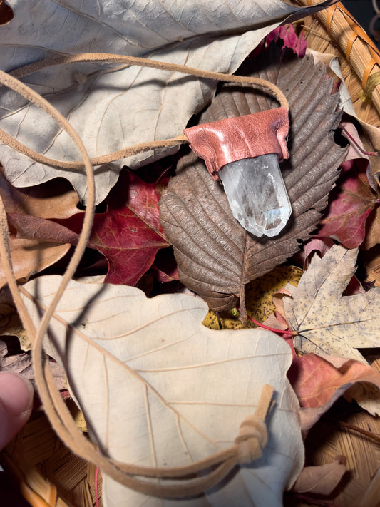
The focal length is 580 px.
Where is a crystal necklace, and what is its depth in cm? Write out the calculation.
Location: (249, 165)
Edge pixels: (232, 118), (272, 235)
Apparent size = sqrt((272 - 232)**2 + (235 - 118)**2) = 124 px
Real size ~ 4.4 cm
Depth = focal length * real size / apparent size = 580 * 4.4 / 124 = 20.6 cm
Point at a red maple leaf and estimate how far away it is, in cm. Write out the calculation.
Location: (112, 229)
Edge pixels: (18, 231), (162, 228)
Apparent size = sqrt((162 - 18)**2 + (231 - 228)**2) = 144 px
Real size ~ 5.4 cm
Depth = focal length * real size / apparent size = 580 * 5.4 / 144 = 21.8 cm
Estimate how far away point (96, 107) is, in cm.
21.6
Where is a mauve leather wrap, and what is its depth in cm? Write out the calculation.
Location: (240, 138)
Edge pixels: (191, 148), (288, 128)
Apparent size = sqrt((288 - 191)**2 + (148 - 128)**2) = 99 px
Real size ~ 3.5 cm
Depth = focal length * real size / apparent size = 580 * 3.5 / 99 = 20.5 cm
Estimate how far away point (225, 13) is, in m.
0.204
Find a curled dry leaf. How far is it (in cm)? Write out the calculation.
Location: (303, 177)
Edge pixels: (196, 290), (318, 65)
Apparent size = sqrt((318 - 196)**2 + (290 - 65)**2) = 256 px
Real size ~ 9.6 cm
Depth = focal length * real size / apparent size = 580 * 9.6 / 256 = 21.8 cm
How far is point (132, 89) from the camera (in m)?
0.216
